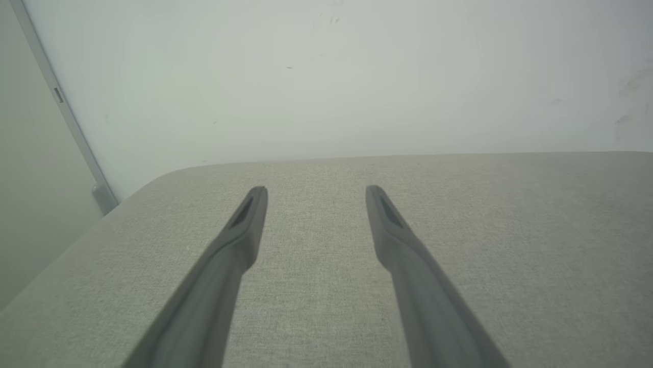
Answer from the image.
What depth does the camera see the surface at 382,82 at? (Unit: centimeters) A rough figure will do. 59 centimeters
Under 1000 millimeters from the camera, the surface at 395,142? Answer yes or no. yes
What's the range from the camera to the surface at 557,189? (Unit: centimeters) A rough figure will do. 35 centimeters
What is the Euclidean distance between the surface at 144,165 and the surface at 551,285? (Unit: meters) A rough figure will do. 0.92 meters
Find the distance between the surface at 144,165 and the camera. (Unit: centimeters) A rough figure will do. 74 centimeters
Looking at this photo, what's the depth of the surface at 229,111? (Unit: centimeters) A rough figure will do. 65 centimeters
